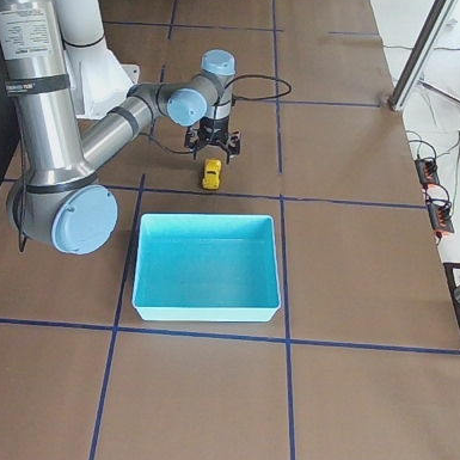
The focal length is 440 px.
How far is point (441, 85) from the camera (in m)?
1.66
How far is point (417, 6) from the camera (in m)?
1.96
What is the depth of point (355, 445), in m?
0.89
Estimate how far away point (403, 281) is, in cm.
109.4
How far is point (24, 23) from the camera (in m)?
0.61
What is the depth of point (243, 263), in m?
1.11
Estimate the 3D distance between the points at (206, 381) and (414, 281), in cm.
56.9
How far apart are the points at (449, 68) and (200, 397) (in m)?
1.57
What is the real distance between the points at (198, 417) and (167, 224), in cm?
44.7
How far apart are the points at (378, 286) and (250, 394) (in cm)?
41.6
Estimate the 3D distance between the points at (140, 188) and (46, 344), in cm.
48.2
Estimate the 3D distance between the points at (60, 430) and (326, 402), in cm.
55.7
